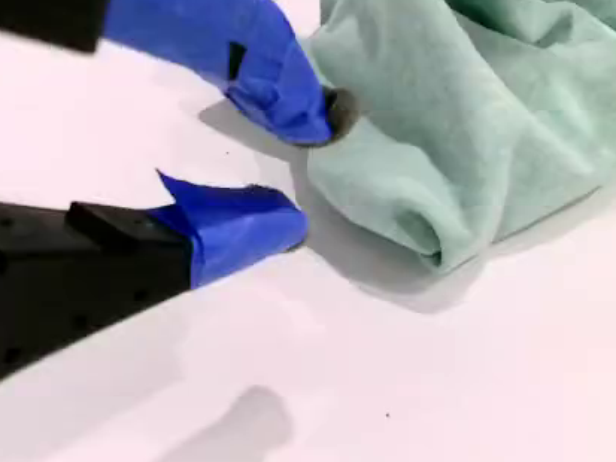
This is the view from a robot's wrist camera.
**Question:** Next, the distance between point <413, 321> and point <240, 304>. Report lengths in mm.
**Answer:** 45 mm

**Question:** how far away is point <342, 269> from the camera in this shot
Report lengths in mm.
**Answer:** 174 mm

**Question:** Depth of point <220, 303> minus depth of point <586, 443> in mm?
**Answer:** 40 mm

